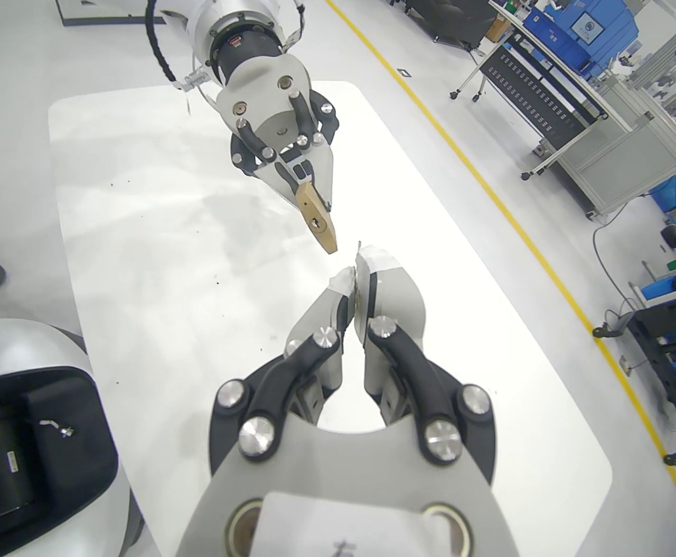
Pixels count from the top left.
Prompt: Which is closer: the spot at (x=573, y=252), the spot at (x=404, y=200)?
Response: The spot at (x=404, y=200).

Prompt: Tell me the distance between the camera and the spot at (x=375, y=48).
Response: 255.5 centimeters.

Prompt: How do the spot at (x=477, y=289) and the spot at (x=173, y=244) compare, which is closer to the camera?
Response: The spot at (x=173, y=244).

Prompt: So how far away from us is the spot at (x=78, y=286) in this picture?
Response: 27.0 centimeters.

